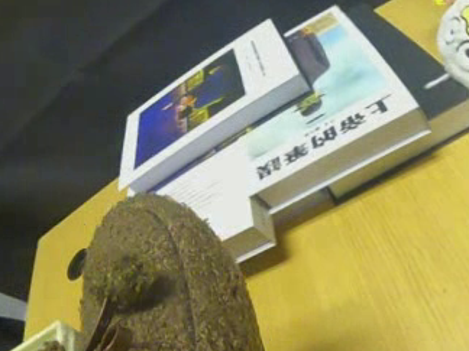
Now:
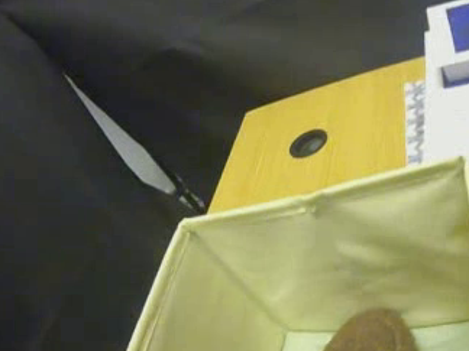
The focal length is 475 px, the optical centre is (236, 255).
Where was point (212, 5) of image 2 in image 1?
out of view
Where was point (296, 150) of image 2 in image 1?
[71, 273]
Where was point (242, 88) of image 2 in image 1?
[29, 220]
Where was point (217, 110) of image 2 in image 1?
[18, 243]
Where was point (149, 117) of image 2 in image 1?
out of view
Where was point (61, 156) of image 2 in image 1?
out of view
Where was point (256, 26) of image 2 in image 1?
[14, 163]
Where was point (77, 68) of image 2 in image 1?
out of view
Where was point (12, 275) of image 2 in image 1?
out of view
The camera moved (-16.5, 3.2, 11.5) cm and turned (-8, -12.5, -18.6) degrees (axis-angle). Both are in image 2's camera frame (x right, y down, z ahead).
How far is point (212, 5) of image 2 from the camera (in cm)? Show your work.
Match in image 1: out of view, so can't triangulate
Depth by eye ≈ 66.3 cm
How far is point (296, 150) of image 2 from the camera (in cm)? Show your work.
Match in image 1: (71, 273)
Lens distortion: too large to triangulate
Depth by eye ≈ 64.0 cm
